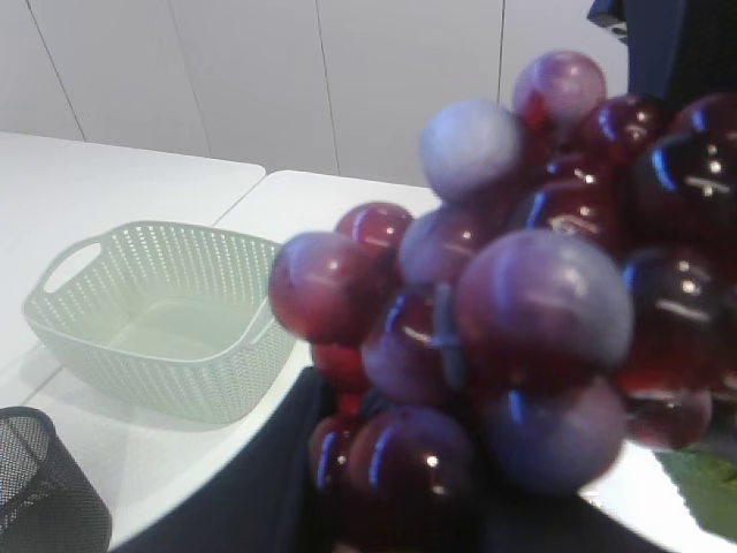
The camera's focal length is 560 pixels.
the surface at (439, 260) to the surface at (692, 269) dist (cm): 3.3
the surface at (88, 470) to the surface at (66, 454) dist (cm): 9.5
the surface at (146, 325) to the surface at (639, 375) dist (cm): 52.5
